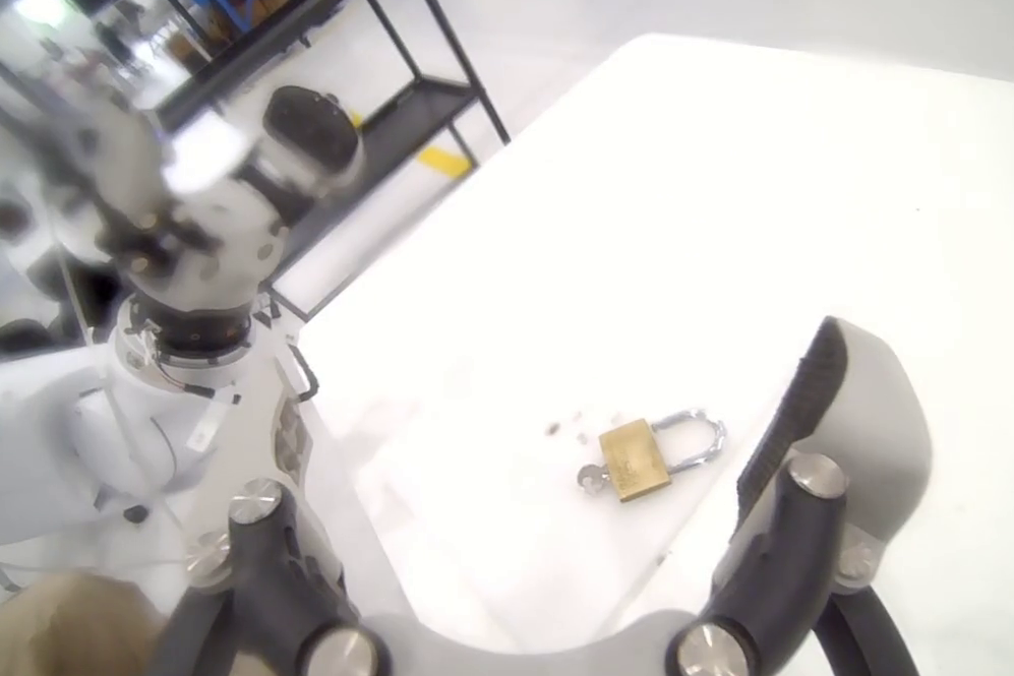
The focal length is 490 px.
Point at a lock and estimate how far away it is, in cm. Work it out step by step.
Position in the image: (637, 468)
Endpoints: (579, 481), (724, 424)
Apparent size = √((724 - 579)² + (481 - 424)²) = 156 px
Physical size ≈ 10.0 cm
Depth = focal length × physical size / apparent size = 490 × 10.0 / 156 = 31.4 cm
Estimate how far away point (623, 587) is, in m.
0.278
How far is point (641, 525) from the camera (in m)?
0.294
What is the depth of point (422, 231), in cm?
57.3
